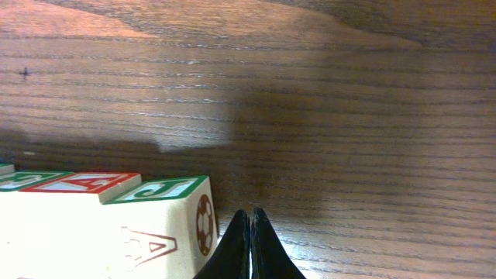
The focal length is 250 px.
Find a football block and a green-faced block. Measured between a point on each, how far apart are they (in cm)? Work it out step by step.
Football block: pixel (160, 215), depth ≈ 7.8 cm
Green-faced block: pixel (166, 189), depth ≈ 9.2 cm
Difference in the image plane ≈ 0.6 cm
Depth difference = 9.2 - 7.8 = 1.4 cm
Distance = sqrt(difference in the image plane^2 + depth difference^2) = sqrt(0.6^2 + 1.4^2) = 1.5 cm
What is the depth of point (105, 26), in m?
0.105
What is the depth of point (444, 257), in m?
0.101
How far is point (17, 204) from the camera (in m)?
0.082
